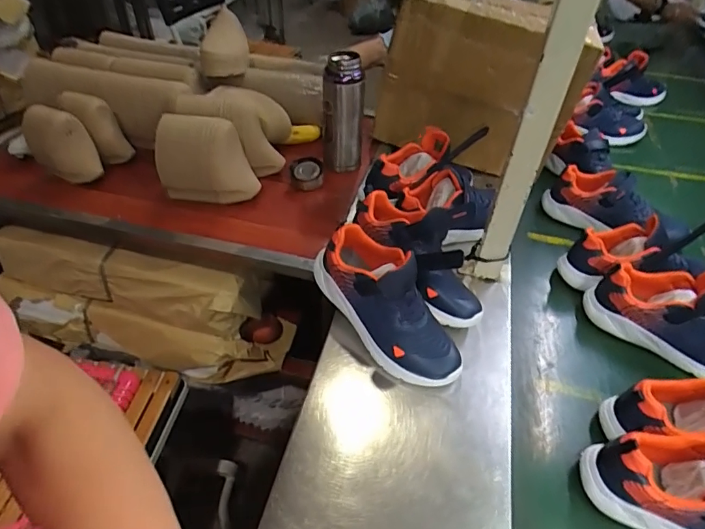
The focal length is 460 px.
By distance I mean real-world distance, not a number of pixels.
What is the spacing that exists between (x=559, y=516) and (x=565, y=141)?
0.80 metres

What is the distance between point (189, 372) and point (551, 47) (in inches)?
33.84

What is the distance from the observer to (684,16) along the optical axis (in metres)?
2.08

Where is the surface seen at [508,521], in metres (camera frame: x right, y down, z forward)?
(0.172, 0.283, 0.508)

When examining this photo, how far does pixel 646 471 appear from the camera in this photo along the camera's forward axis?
507mm

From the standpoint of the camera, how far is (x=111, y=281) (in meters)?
0.90

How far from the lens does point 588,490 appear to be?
1.816ft

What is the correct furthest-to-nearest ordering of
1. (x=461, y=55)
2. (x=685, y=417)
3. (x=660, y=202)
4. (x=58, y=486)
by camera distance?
(x=660, y=202)
(x=461, y=55)
(x=685, y=417)
(x=58, y=486)

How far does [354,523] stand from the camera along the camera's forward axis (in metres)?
0.51

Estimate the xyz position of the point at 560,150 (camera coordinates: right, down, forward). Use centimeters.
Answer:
(47.8, -26.2, 105.9)

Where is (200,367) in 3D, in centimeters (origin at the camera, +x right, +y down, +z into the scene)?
(-30.6, 20.7, 93.1)

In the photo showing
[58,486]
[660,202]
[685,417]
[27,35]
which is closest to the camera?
[58,486]

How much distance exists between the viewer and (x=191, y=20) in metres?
2.25

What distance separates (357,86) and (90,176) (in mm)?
545

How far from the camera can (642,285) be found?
74.2 cm

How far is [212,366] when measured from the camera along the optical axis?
927mm

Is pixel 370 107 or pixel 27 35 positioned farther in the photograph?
pixel 27 35

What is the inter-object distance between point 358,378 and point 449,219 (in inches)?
10.14

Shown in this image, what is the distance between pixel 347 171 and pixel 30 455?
2.504ft

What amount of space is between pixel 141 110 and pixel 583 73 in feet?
2.80

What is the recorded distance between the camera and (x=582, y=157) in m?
1.00

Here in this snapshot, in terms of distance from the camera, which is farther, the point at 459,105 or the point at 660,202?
the point at 660,202

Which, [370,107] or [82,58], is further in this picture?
[370,107]
